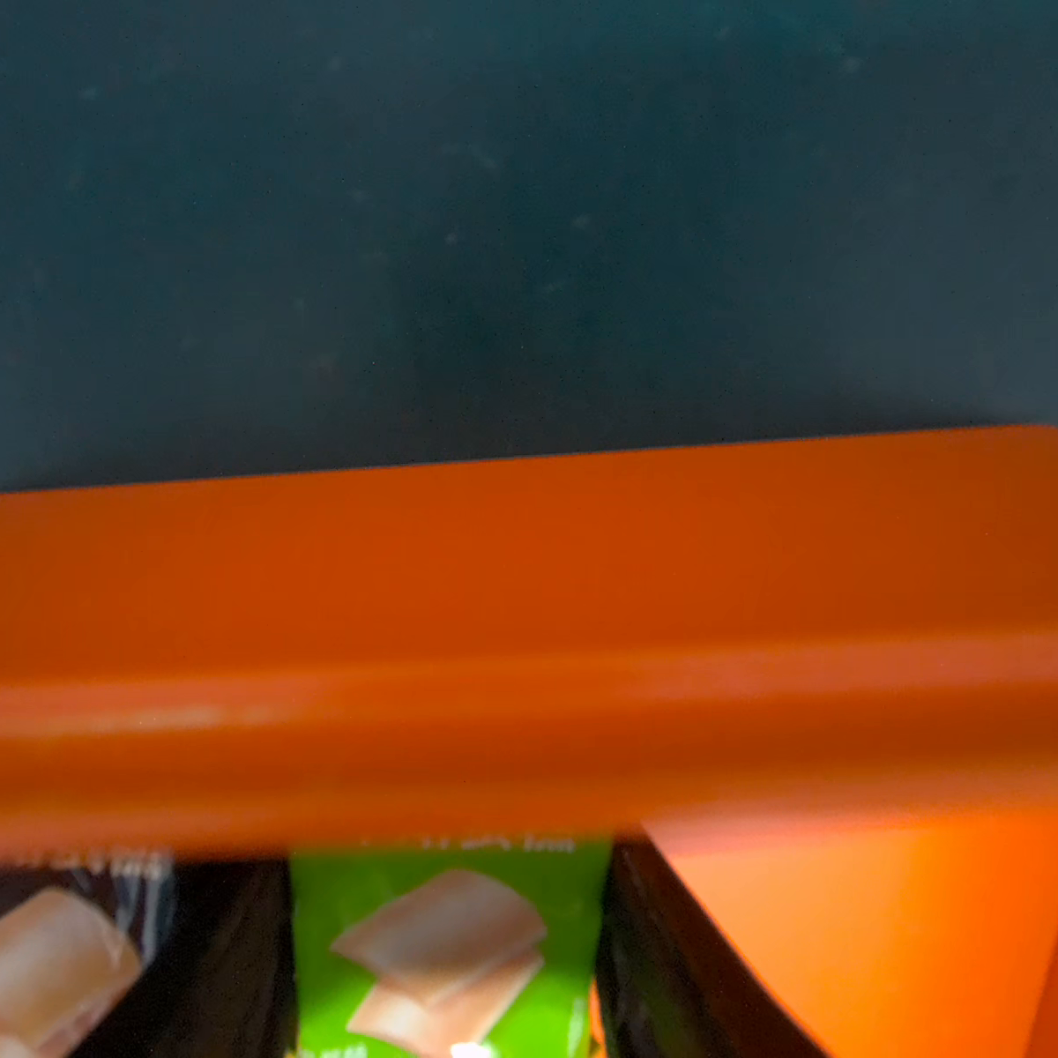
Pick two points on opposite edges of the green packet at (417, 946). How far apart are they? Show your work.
Real size ~ 4.1 cm
Edges: (294, 946), (596, 946)
Size in the image = 596 - 294 = 302 px
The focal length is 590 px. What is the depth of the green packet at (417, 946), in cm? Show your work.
Depth = focal length * real size / size in the image = 590 * 4.1 / 302 = 8.0 cm
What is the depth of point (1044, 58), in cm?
6.4
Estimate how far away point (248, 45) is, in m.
0.065
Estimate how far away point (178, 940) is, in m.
0.062
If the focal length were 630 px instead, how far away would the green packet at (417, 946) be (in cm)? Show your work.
Depth = focal length * real size / size in the image = 630 * 4.1 / 302 = 8.6 cm
